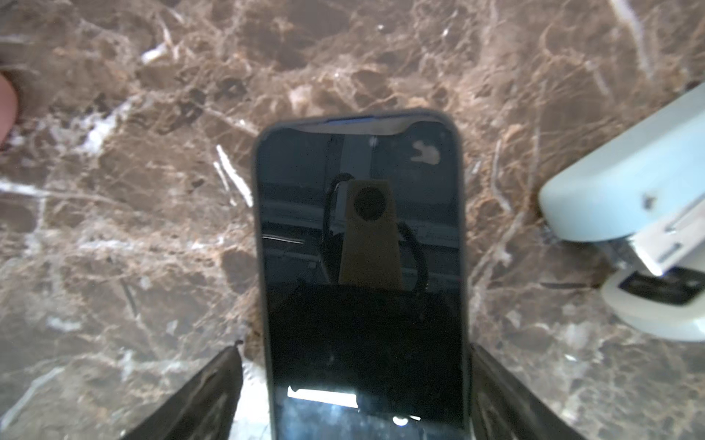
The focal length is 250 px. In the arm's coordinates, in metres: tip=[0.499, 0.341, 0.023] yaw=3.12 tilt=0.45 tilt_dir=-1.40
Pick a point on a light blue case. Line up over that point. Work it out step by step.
Light blue case: pixel (625, 206)
Going straight down, the gripper lands at: (350, 354)
Offset right in the picture ~ 0.077 m
Offset up in the picture ~ 0.054 m
Picture right, in the arm's axes = (cos(yaw), sin(yaw)) = (cos(3.12), sin(3.12)) = (-1.000, 0.022)
Picture up, in the arm's axes = (-sin(yaw), cos(yaw)) = (-0.022, -1.000)
Move = offset right * picture right + offset up * picture up = 0.077 * (-1.000, 0.022) + 0.054 * (-0.022, -1.000) = (-0.078, -0.052) m
Target = tip + move = (0.499, 0.341) + (-0.078, -0.052) = (0.421, 0.289) m
Distance to move = sqrt((-0.078)**2 + (-0.052)**2) = 0.094 m
Lined up already (within 0.02 m)? 0.094 >= 0.02, so no
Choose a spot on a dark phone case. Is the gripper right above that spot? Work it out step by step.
Dark phone case: pixel (461, 228)
Going straight down, the gripper lands at: (350, 354)
Offset right in the picture ~ 0.042 m
Offset up in the picture ~ 0.047 m
Picture right, in the arm's axes = (cos(yaw), sin(yaw)) = (cos(3.12), sin(3.12)) = (-1.000, 0.022)
Picture up, in the arm's axes = (-sin(yaw), cos(yaw)) = (-0.022, -1.000)
Move = offset right * picture right + offset up * picture up = 0.042 * (-1.000, 0.022) + 0.047 * (-0.022, -1.000) = (-0.043, -0.046) m
Target = tip + move = (0.499, 0.341) + (-0.043, -0.046) = (0.456, 0.295) m
Distance to move = sqrt((-0.043)**2 + (-0.046)**2) = 0.063 m
Lined up (within 0.02 m)? 0.063 >= 0.02, so no
